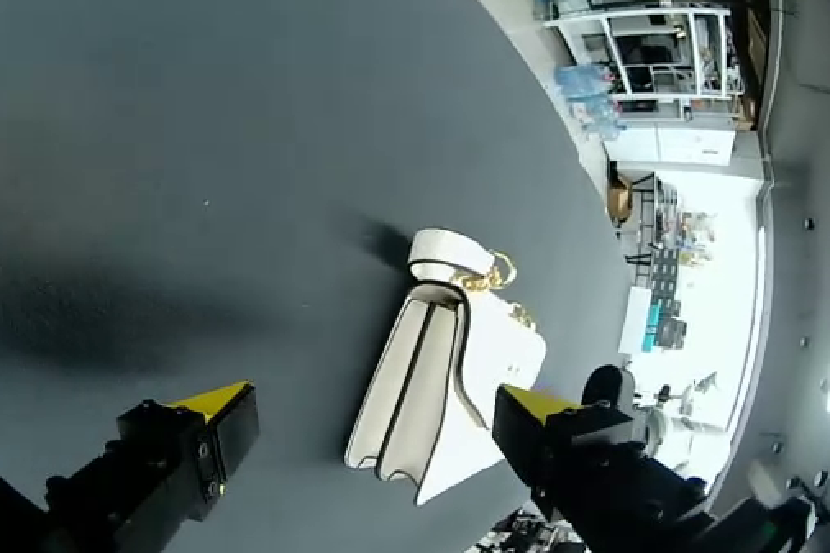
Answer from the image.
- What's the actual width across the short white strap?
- 3.0 centimeters
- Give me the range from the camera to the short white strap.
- 19.5 centimeters
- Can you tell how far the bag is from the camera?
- 20.1 centimeters
